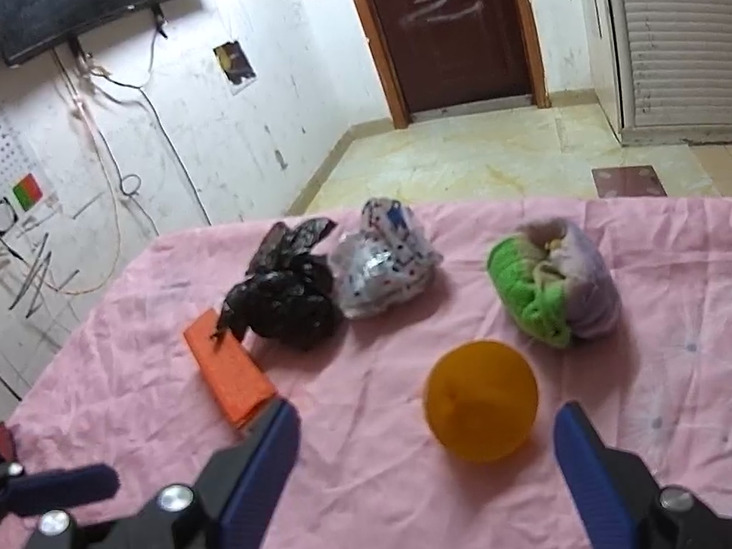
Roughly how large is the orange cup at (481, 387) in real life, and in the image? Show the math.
Physical size ≈ 4.3 cm
Edge pixels: (481, 339), (481, 464)
Size in pixels = 464 - 339 = 125 px
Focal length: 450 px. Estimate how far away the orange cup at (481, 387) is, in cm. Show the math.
Distance = focal length · physical size / size in pixels = 450 · 4.3 / 125 = 15.5 cm
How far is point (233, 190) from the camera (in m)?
1.58
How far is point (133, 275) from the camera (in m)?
0.35
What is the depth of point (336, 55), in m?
2.29
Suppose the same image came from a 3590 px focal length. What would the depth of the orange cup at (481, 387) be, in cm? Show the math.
Distance = focal length · physical size / size in pixels = 3590 · 4.3 / 125 = 123.5 cm
